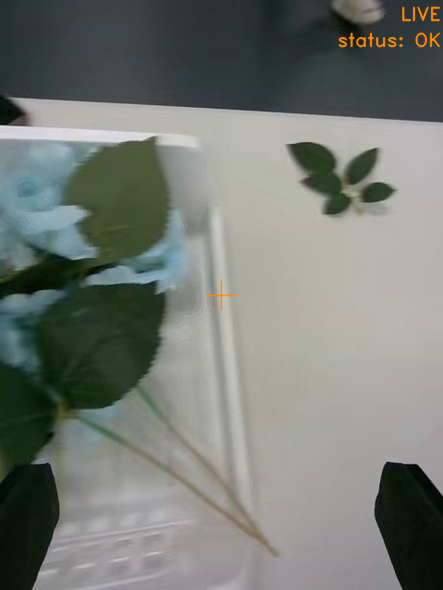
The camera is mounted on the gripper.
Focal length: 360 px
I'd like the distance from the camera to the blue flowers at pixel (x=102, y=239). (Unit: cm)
30.3 cm
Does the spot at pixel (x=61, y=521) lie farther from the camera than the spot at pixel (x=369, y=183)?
no
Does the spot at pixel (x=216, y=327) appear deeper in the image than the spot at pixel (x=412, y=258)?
no
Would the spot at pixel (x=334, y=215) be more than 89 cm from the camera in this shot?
no
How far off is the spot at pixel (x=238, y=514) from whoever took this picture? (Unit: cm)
34.8 cm
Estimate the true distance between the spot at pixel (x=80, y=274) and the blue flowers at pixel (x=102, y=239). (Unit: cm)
4.6 cm
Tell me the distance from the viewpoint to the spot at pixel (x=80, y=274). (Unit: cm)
32.8 cm
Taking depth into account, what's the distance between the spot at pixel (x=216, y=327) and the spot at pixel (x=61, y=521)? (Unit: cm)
22.4 cm
